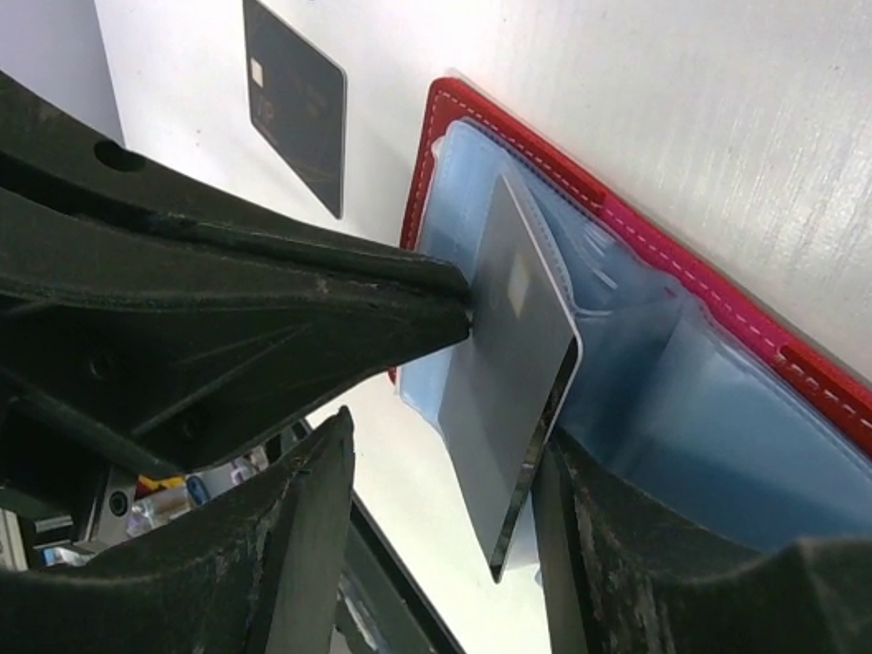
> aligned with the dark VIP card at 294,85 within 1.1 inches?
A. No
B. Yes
A
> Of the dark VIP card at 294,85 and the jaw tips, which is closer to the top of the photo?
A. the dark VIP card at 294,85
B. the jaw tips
A
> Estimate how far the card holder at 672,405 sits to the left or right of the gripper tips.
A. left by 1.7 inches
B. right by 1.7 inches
B
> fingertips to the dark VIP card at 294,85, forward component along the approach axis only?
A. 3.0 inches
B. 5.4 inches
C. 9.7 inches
B
